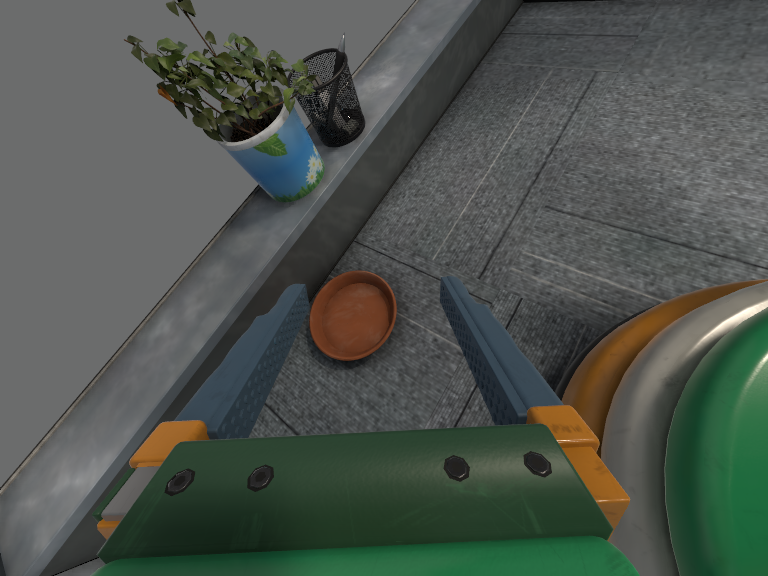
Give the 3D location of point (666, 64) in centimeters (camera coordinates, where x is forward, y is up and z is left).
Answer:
(49.7, 40.7, -51.4)

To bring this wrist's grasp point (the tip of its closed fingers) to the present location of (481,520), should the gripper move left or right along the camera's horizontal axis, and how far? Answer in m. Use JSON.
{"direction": "right", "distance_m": 0.022}

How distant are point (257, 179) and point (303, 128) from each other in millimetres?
95

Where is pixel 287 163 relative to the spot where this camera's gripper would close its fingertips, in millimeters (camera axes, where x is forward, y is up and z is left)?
(195, 168, 122)

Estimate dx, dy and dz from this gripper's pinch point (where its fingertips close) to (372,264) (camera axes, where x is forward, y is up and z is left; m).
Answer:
(0.326, 0.045, 0.015)

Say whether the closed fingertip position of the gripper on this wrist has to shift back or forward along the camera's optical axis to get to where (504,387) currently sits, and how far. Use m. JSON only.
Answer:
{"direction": "back", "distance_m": 0.085}

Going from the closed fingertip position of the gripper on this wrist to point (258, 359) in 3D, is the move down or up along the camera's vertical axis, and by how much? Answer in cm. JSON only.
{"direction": "down", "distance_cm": 2.4}

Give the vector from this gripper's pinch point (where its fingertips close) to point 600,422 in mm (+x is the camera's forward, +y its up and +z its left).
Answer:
(67, -113, -192)

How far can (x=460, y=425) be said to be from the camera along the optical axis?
35.8 centimetres

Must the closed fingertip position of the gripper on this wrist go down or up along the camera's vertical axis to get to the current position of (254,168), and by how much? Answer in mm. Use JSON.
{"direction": "up", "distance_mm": 160}

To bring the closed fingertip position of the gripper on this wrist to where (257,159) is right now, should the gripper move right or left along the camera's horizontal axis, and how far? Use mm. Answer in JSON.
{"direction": "left", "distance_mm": 154}

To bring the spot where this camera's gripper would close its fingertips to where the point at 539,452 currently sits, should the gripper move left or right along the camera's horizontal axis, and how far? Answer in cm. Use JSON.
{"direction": "right", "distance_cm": 3.7}

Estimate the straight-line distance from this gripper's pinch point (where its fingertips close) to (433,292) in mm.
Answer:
287

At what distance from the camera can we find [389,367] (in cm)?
41.3

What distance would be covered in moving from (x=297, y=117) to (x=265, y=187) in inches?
4.14

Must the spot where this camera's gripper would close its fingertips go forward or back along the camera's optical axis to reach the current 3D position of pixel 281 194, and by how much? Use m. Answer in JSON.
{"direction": "forward", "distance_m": 0.236}

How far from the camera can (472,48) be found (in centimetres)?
58.7

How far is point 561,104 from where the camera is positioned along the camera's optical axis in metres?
0.525

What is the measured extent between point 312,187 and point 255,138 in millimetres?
103

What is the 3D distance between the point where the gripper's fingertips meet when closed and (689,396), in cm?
21.2
